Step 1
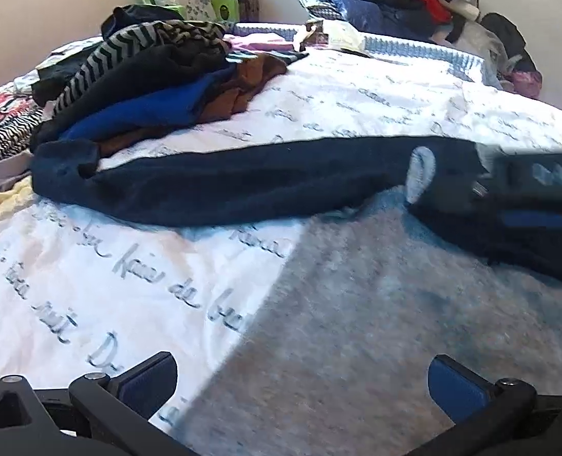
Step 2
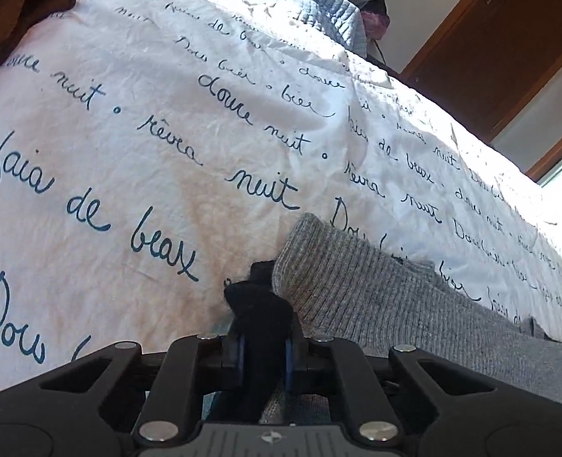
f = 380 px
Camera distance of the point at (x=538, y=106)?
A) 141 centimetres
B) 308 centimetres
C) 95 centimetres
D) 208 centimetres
D)
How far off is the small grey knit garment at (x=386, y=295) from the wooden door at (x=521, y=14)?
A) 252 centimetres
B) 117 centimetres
A)
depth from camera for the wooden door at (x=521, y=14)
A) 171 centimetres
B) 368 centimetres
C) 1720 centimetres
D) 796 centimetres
A)
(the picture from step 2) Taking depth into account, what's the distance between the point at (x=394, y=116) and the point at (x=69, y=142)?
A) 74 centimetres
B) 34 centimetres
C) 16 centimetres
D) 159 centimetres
B)
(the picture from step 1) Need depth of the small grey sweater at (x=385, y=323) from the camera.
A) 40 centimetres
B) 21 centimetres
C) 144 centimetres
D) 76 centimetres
B)
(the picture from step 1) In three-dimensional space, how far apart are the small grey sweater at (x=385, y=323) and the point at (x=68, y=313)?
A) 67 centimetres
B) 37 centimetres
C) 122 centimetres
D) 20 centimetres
D)
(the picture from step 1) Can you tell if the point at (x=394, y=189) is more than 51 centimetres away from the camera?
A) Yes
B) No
B)
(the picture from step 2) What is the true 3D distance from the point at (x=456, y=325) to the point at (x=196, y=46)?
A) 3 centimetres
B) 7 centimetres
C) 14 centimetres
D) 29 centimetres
D)
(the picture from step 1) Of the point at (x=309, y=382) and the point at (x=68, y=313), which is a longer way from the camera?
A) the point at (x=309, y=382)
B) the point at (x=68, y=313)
B)
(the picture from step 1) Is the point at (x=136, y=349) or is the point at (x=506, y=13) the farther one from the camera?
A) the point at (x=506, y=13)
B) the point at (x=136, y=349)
A)
